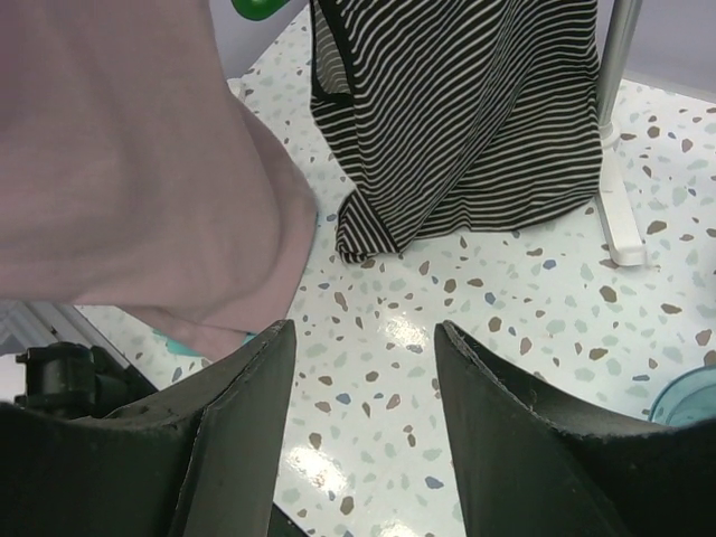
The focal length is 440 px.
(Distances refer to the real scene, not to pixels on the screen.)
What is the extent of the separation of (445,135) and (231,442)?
16.76 inches

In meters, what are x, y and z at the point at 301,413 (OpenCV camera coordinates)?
(-0.078, 0.165, 0.527)

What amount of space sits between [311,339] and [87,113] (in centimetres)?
34.6

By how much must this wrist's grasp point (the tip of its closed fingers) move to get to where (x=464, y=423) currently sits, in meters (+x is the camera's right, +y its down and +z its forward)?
(0.024, 0.017, -0.047)

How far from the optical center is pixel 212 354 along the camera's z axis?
0.542 metres

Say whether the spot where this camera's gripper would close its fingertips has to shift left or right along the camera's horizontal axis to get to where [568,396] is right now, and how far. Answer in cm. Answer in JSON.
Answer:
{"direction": "right", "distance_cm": 3.9}

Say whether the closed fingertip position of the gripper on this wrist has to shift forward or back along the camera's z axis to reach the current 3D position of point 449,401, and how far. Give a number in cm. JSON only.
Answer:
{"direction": "back", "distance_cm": 2.8}

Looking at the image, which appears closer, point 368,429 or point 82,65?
point 82,65

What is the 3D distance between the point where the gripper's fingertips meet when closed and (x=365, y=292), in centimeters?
41.9

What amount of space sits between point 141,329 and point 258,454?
614mm

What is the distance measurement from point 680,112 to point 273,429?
0.666 meters

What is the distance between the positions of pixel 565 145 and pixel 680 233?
166 millimetres

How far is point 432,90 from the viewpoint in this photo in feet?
1.325

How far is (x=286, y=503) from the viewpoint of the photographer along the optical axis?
49.0cm

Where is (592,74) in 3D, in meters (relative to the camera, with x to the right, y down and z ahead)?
(0.253, -0.225, 0.488)

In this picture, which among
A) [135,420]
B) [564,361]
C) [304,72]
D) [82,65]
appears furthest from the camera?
[304,72]

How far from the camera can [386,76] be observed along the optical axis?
0.365 metres

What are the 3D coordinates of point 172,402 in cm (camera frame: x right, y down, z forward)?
(-3.4, 2.2, 7.7)

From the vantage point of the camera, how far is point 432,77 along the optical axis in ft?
1.297

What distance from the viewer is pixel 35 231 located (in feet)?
1.023

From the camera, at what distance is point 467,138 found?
1.574ft

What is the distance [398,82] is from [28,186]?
0.290 meters

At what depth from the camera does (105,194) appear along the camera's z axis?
334 millimetres

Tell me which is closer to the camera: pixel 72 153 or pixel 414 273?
pixel 72 153

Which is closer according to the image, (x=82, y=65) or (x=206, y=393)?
(x=206, y=393)

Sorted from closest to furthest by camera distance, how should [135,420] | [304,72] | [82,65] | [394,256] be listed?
[135,420] < [82,65] < [394,256] < [304,72]

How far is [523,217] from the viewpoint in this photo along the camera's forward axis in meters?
0.534
